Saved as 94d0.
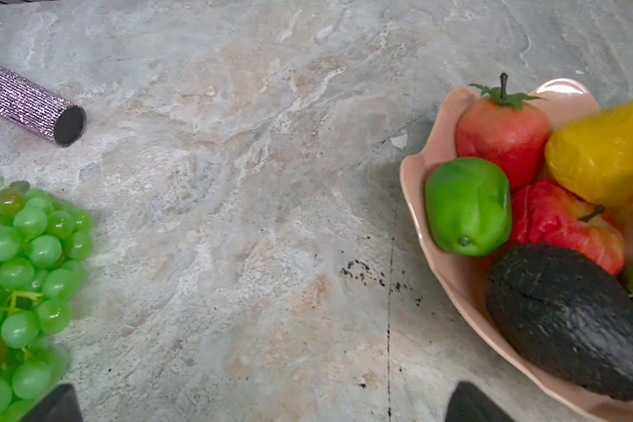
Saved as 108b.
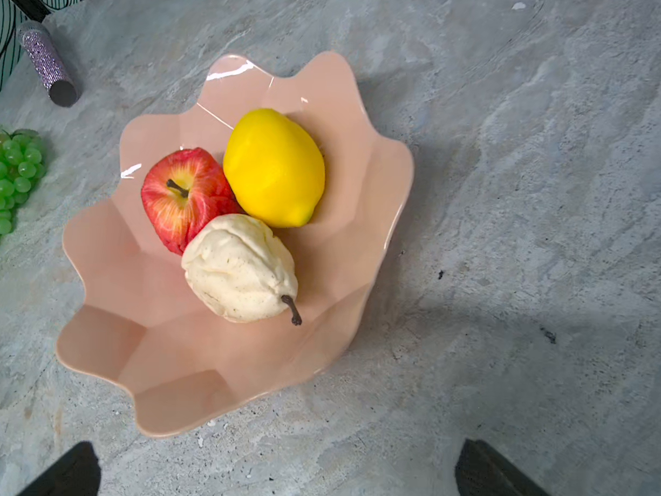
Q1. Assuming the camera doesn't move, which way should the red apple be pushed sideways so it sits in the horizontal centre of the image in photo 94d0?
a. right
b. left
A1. b

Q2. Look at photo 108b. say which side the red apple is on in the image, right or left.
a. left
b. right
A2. a

